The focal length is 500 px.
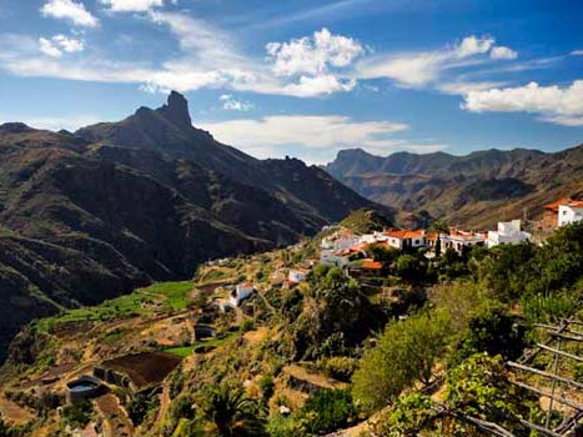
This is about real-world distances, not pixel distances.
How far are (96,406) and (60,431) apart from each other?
11.0 feet

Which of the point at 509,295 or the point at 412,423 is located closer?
the point at 412,423

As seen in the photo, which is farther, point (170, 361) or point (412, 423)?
point (170, 361)

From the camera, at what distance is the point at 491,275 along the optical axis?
2934 cm

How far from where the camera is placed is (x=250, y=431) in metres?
24.1

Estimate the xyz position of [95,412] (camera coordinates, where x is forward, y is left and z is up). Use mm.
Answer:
(47496, 17667, -17688)

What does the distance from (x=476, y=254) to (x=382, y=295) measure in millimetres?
8368

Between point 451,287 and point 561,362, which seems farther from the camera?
point 451,287

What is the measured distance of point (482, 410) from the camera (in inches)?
248

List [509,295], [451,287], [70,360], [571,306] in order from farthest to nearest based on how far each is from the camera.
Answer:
1. [70,360]
2. [451,287]
3. [509,295]
4. [571,306]

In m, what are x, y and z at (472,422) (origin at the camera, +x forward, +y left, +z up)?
(5.63, -2.11, -2.38)

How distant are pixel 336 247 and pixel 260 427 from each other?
40110mm

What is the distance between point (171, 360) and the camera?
55925mm

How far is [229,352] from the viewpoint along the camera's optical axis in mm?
47077

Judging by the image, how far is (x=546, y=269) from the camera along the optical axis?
971 inches

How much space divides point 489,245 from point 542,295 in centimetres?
2490

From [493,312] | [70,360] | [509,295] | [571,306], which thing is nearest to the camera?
[571,306]

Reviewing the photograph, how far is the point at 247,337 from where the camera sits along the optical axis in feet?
159

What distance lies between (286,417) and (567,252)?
17.9 meters

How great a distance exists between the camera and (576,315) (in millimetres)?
14856

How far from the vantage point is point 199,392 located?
3818cm

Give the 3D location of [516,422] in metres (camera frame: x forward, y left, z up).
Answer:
(5.86, -2.75, -2.50)

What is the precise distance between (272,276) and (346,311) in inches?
1444
